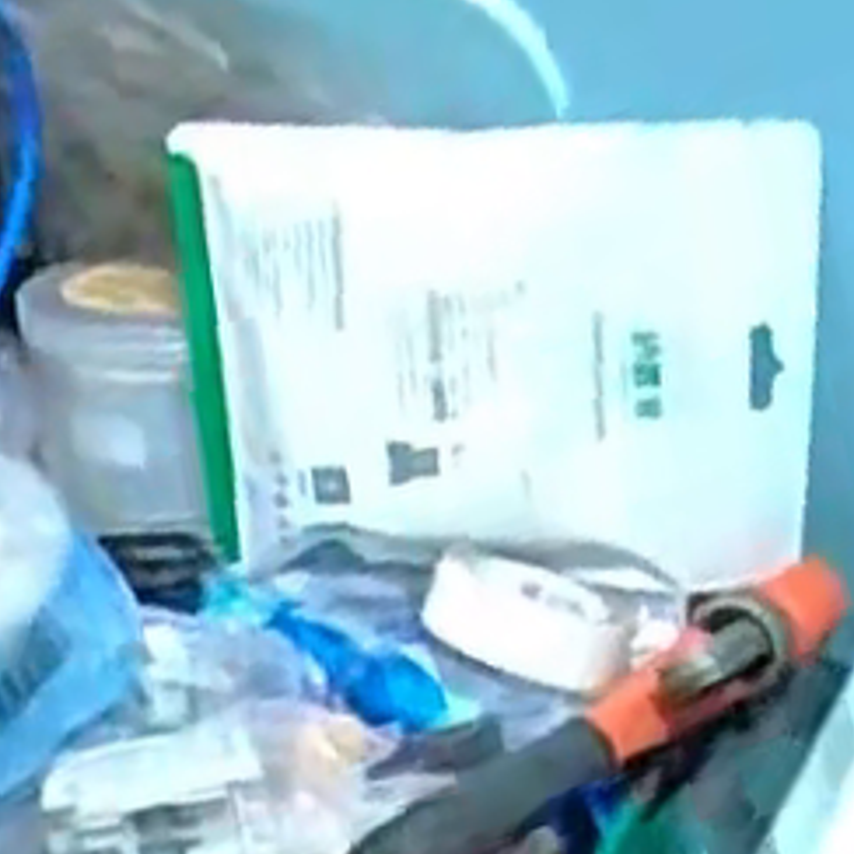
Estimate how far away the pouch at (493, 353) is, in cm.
57.4
